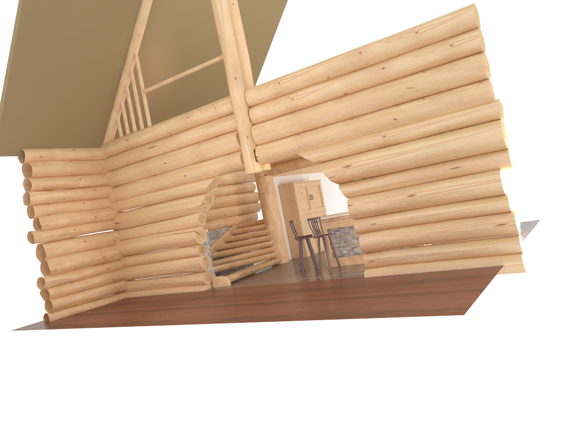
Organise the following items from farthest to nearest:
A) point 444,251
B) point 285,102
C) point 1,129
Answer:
1. point 1,129
2. point 285,102
3. point 444,251

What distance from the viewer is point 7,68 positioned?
10974 millimetres

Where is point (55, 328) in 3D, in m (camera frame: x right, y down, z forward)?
(-5.10, 2.66, 10.98)

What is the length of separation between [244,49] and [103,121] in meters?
4.89

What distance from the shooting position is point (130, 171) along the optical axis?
43.9ft

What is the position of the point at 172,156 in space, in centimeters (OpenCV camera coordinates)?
(-275, -138, 1243)

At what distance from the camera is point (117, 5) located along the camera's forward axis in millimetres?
12127

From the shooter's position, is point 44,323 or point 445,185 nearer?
point 445,185

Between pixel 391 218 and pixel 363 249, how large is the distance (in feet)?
2.85

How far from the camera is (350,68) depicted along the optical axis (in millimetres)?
9647

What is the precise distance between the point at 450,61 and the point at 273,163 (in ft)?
21.9

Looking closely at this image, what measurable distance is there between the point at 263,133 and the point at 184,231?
352 centimetres

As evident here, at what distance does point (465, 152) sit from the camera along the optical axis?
855cm

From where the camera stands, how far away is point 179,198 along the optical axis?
12742 millimetres

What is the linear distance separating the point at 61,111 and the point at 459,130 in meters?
9.67

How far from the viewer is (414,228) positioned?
920cm

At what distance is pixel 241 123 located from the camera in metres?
11.0

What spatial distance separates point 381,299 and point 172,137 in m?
7.32

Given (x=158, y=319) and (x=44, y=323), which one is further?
(x=44, y=323)

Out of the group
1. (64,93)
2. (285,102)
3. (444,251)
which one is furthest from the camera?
(64,93)

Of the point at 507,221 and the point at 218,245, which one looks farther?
the point at 218,245

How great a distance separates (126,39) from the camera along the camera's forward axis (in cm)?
1284

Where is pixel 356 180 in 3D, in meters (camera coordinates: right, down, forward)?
(1.57, -0.62, 9.95)
